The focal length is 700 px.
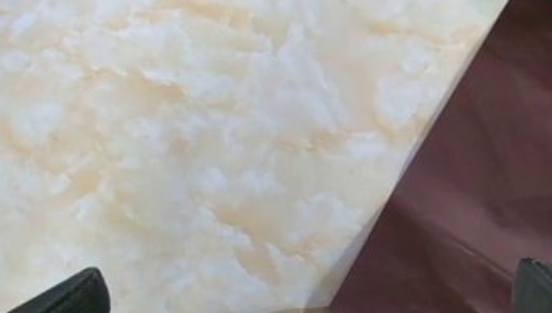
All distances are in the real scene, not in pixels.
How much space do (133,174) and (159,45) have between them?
72mm

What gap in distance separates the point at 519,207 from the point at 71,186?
0.233 m

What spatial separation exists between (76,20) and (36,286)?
0.143 metres

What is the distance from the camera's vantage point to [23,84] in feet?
1.231

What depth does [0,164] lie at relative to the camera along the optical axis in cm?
36.4

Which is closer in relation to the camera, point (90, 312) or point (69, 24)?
point (90, 312)

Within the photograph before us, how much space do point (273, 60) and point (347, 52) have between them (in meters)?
0.041

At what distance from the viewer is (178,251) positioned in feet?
1.161

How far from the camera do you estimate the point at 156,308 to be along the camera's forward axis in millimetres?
347

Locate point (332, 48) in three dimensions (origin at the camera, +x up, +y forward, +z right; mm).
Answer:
(58, 382, 32)

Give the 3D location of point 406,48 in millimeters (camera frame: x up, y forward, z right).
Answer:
(59, 383, 73)

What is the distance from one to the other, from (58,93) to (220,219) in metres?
0.109

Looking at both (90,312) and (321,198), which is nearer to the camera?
(90,312)

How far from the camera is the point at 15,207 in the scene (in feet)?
1.178

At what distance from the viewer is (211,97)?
375mm

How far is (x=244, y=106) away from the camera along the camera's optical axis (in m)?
0.374

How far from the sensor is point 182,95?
0.375 meters

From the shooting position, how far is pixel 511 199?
0.359m

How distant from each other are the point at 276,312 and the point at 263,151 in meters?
0.084

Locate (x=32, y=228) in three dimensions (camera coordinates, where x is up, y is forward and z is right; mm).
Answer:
(-37, 356, -122)
